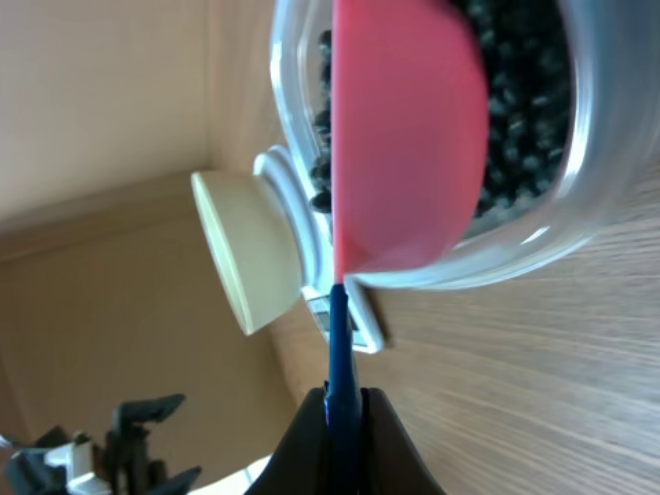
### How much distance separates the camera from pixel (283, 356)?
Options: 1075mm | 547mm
1075mm

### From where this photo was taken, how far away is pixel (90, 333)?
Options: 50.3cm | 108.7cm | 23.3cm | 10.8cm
108.7cm

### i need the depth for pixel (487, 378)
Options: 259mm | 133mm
259mm

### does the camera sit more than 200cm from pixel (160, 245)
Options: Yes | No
No

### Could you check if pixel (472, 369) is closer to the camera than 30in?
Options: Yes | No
Yes

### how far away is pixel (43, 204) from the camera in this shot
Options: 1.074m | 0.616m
1.074m

